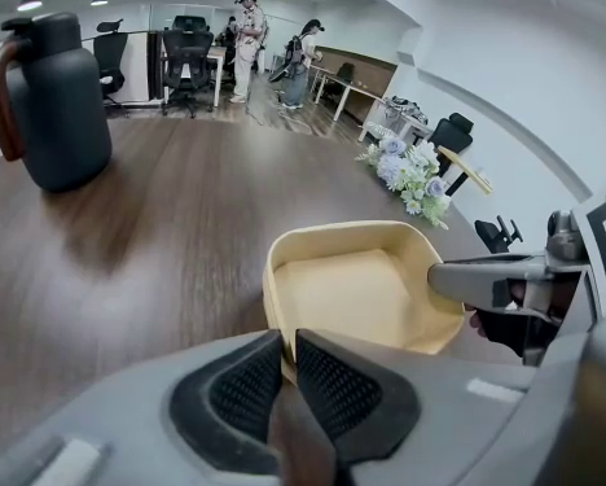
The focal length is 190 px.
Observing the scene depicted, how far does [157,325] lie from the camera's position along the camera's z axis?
0.127 m

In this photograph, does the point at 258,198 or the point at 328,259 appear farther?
the point at 258,198

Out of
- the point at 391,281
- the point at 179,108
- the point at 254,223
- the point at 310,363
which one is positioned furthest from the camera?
the point at 179,108

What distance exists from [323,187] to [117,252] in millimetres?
297

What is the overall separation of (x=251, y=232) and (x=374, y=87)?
179.32 inches

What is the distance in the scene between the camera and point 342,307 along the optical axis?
158mm

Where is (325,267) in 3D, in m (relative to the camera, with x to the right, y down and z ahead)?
(0.020, 0.021, 0.168)

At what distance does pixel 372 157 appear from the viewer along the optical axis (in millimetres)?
433

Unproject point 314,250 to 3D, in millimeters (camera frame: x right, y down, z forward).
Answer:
(9, 6, 161)

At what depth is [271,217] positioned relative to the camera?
24.0 centimetres

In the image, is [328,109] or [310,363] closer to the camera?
[310,363]

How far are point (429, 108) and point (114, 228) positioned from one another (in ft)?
11.850

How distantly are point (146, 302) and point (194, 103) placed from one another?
3.219 meters

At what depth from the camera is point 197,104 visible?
2.189 metres

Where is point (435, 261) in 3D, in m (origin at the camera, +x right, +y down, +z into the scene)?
(0.122, 0.017, 0.164)

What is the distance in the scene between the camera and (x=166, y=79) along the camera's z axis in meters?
1.478

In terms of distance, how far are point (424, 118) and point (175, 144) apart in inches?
122.29

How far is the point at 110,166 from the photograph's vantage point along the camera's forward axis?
19.9 centimetres

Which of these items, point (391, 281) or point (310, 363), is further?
point (391, 281)

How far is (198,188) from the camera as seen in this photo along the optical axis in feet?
0.753

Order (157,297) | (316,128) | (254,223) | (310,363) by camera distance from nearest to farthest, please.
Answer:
(310,363), (157,297), (254,223), (316,128)

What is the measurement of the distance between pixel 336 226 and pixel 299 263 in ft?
0.141

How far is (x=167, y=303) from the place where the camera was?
14.0cm
